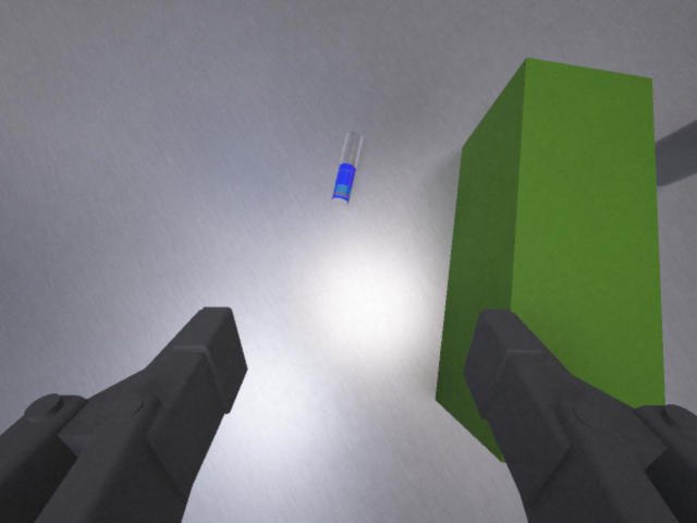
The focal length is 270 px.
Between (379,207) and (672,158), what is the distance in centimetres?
16.9

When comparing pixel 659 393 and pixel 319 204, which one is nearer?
pixel 659 393

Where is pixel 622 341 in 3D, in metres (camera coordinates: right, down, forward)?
(0.094, 0.027, 0.094)

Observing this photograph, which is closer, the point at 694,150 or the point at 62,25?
the point at 694,150

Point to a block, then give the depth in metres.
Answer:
(560, 233), 0.100 metres

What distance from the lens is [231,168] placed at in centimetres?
17.0

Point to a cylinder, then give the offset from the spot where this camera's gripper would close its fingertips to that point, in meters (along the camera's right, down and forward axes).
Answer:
(676, 155), offset (0.184, -0.083, 0.075)

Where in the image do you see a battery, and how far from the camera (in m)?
(347,168), 0.160 m

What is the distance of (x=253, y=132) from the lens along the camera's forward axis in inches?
6.88

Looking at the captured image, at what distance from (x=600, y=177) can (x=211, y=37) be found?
0.787 ft

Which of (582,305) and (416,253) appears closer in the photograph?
(582,305)

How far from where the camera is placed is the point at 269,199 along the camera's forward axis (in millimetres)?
167

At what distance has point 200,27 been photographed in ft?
0.619

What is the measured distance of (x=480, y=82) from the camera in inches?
7.30

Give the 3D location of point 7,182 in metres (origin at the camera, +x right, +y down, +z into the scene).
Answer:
(-0.206, -0.048, 0.165)

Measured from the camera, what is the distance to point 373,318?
6.09 inches

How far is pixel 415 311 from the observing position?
15.6 centimetres

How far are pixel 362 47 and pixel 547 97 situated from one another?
13.3 cm

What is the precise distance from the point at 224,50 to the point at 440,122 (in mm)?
153

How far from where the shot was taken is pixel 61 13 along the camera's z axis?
0.189 m
